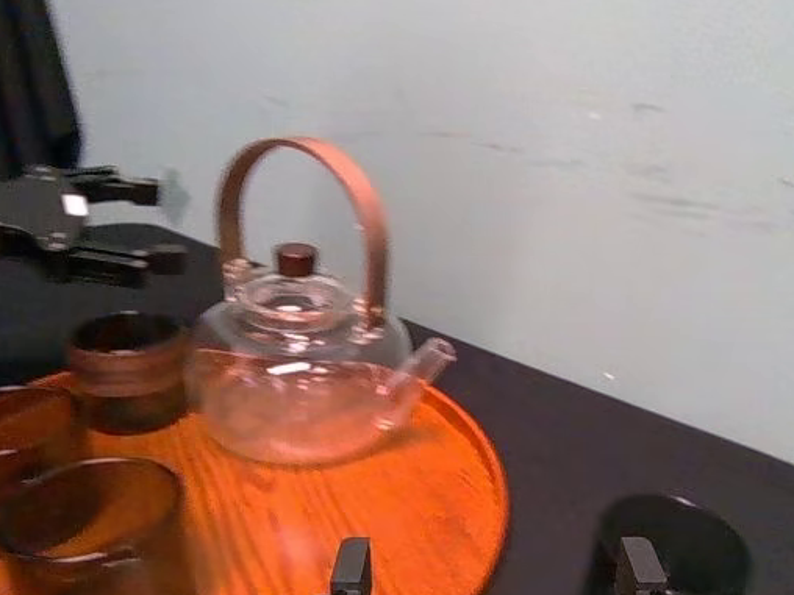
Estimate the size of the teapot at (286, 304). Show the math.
Actual size ~ 18.8 cm
Endpoints: (224, 178), (360, 454)
Size in pixels = sqrt((360 - 224)**2 + (454 - 178)**2) = 308 px
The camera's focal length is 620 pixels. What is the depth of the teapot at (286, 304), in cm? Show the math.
Depth = focal length * actual size / size in pixels = 620 * 18.8 / 308 = 37.8 cm
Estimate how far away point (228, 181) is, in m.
0.372
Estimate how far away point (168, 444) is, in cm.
38.4
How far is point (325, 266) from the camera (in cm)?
67.7
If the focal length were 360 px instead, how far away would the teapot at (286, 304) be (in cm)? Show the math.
Depth = focal length * actual size / size in pixels = 360 * 18.8 / 308 = 22.0 cm
